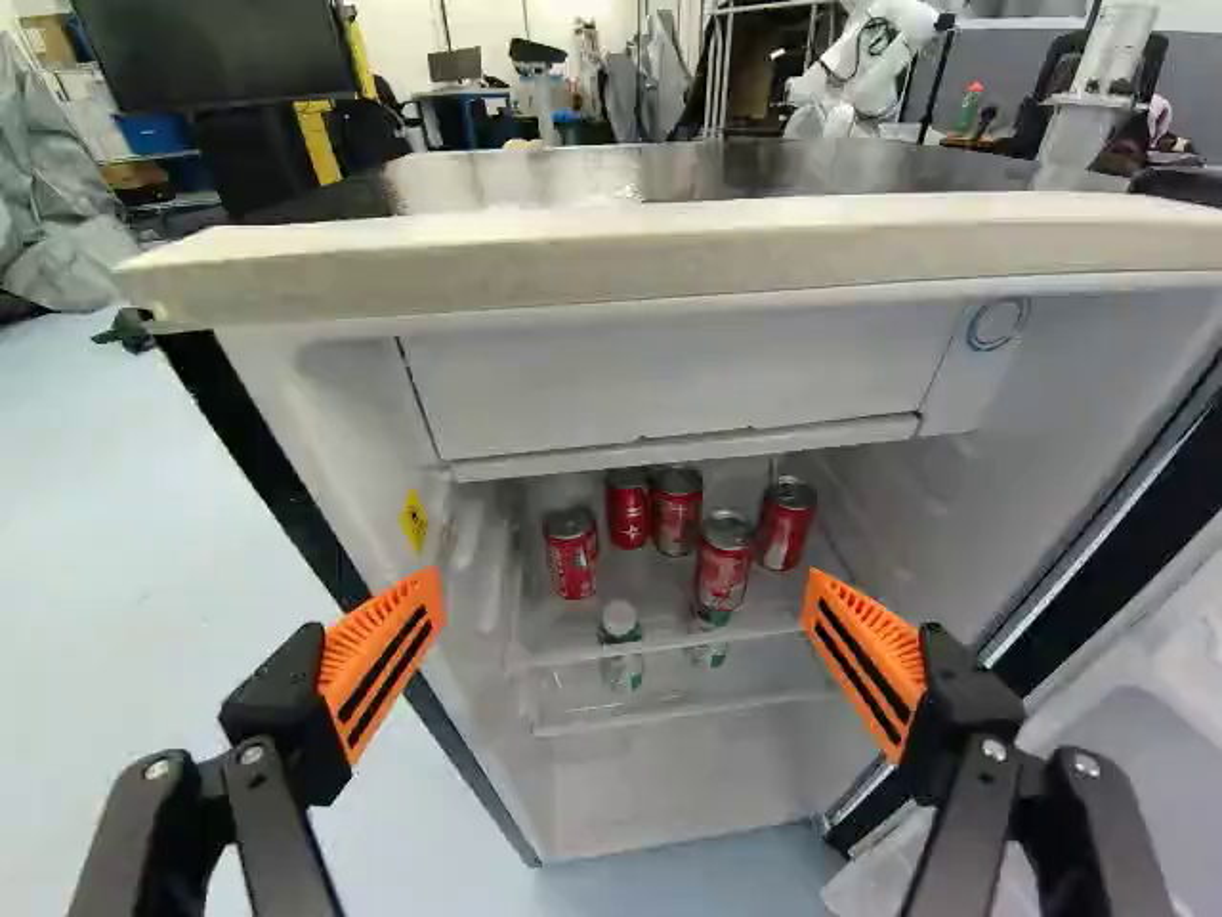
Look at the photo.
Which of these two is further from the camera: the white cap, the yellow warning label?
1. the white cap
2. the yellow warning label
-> 1
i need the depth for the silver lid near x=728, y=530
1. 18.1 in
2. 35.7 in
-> 1
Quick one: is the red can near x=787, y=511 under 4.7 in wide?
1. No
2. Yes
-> 2
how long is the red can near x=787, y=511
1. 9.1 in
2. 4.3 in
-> 2
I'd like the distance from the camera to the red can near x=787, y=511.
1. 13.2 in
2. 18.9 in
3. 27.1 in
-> 2
